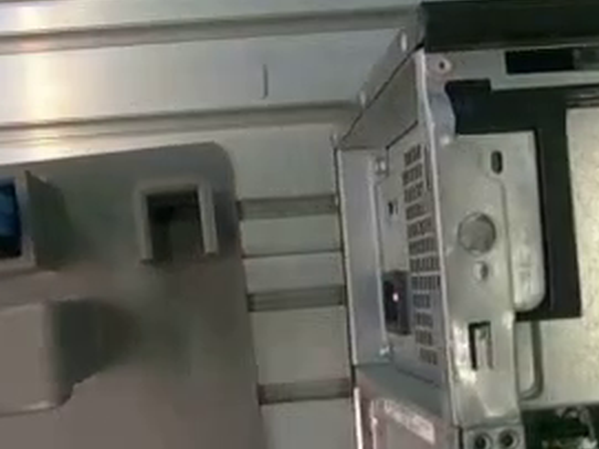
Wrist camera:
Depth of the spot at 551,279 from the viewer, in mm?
215 millimeters
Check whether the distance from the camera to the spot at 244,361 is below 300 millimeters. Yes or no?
no
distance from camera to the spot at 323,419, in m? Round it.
0.37 meters
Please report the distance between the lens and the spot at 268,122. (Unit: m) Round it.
0.38 meters
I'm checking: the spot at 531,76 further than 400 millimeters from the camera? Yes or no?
no
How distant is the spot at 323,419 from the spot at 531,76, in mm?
202 millimeters
